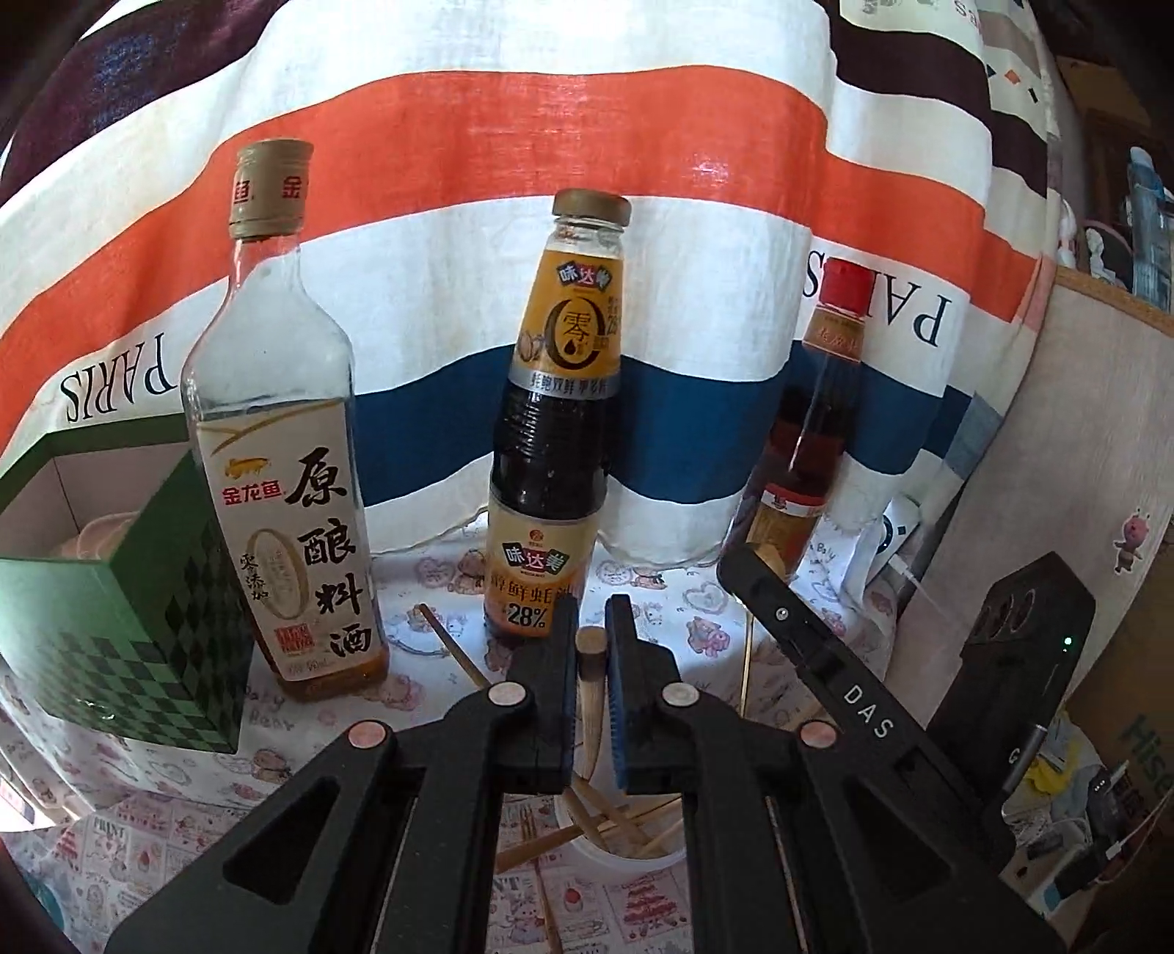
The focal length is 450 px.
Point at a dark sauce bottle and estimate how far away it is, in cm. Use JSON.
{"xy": [558, 441], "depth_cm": 19.8}
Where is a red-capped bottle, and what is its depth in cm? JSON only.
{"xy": [807, 441], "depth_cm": 27.3}
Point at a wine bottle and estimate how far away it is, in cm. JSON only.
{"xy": [285, 455], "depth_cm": 13.5}
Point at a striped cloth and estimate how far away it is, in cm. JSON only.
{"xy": [660, 183], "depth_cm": 15.6}
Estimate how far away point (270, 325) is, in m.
0.121
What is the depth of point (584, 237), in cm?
16.1
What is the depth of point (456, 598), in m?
0.288
